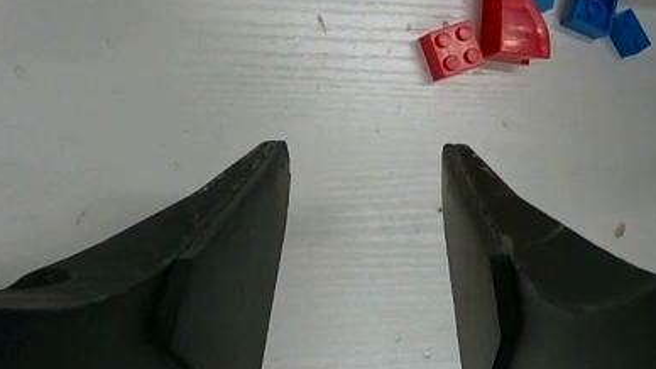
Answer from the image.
To line the small blue square brick at pixel <592, 9> up vertically with the red lego at pixel <450, 49> in the picture, must the small blue square brick at pixel <592, 9> slide to the right?
Answer: No
To make space for a caption beside the red lego at pixel <450, 49>, away from the small blue square brick at pixel <592, 9>, should the image be padded on the left or right edge?
Answer: Left
